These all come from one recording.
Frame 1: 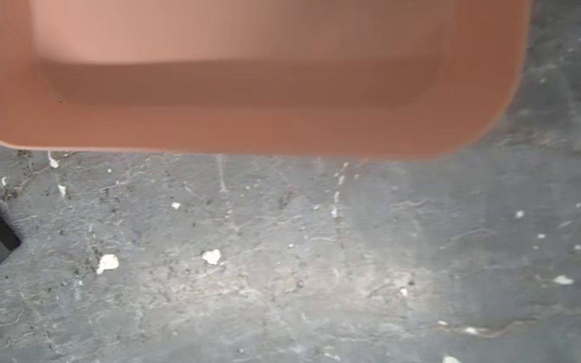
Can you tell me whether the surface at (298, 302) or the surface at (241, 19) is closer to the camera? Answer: surface at (241, 19)
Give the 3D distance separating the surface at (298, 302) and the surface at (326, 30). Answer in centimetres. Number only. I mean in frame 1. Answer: 11
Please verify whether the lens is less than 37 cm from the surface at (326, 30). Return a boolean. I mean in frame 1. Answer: true
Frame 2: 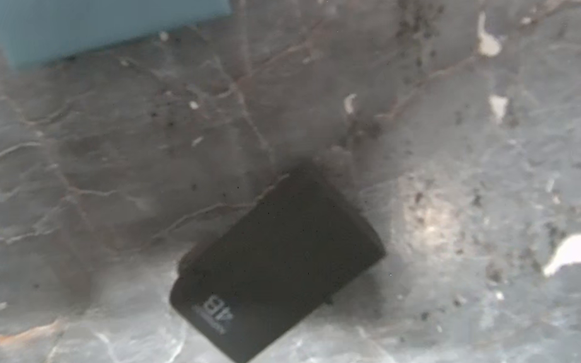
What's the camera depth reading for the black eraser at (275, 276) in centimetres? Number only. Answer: 10
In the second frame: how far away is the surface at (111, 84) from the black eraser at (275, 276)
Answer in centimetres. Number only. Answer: 5
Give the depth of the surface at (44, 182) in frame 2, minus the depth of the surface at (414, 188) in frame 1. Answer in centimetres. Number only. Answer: -8
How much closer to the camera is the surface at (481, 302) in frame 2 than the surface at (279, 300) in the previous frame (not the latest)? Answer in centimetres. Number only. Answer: 9
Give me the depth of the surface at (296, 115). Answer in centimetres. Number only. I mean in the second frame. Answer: 9
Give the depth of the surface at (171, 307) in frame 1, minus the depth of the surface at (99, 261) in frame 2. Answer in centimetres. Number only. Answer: 10
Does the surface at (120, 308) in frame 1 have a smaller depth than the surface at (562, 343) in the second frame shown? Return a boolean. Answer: false
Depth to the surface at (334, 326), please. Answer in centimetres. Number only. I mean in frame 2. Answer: 11
